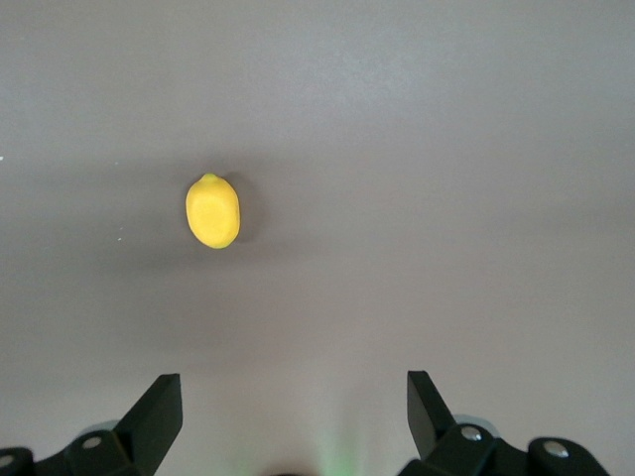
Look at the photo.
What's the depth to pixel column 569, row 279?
56.0 cm.

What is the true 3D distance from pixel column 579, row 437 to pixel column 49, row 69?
95.8 cm.

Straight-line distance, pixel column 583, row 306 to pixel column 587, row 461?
59.3 cm.

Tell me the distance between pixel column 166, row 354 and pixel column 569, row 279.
59.9 cm.

